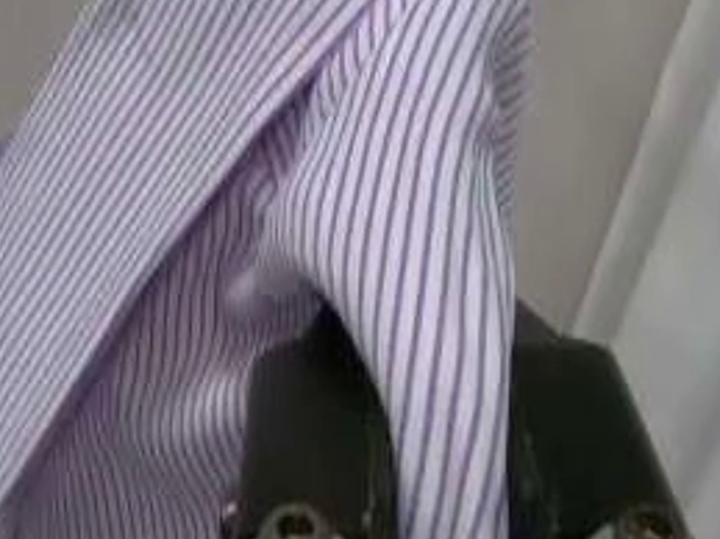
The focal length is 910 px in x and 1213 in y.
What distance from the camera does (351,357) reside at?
12.2 cm

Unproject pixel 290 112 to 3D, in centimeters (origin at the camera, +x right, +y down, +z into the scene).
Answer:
(-1.0, -1.7, 13.2)

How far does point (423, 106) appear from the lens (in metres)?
0.122

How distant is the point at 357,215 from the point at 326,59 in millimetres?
20

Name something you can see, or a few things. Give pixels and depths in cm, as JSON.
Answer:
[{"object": "shirt", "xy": [284, 173], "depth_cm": 13.2}]

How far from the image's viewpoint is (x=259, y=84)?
0.131 metres

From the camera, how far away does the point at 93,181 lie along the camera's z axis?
14.1 cm

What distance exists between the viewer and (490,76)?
12.7cm

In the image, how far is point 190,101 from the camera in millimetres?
135

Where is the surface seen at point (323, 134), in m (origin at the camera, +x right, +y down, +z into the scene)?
(-0.005, -0.014, 0.126)

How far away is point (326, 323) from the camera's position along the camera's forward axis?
0.128m

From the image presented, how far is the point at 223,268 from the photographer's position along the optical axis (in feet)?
0.458
